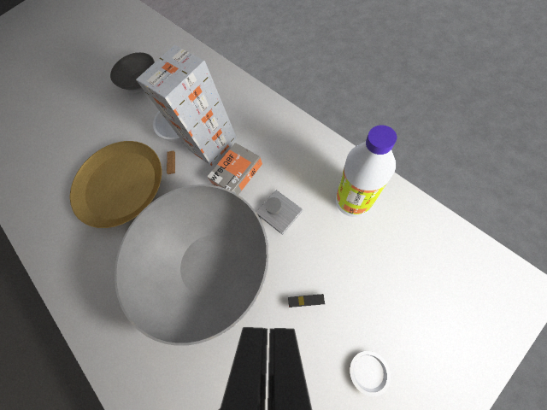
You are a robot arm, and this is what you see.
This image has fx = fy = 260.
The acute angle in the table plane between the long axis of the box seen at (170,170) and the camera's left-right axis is 82°.
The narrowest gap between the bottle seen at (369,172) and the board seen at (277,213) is 5.9 cm.
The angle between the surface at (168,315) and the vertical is 40°.
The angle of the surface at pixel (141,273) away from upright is 33°.
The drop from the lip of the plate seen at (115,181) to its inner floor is 1.3 cm.
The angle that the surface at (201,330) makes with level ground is 60°.
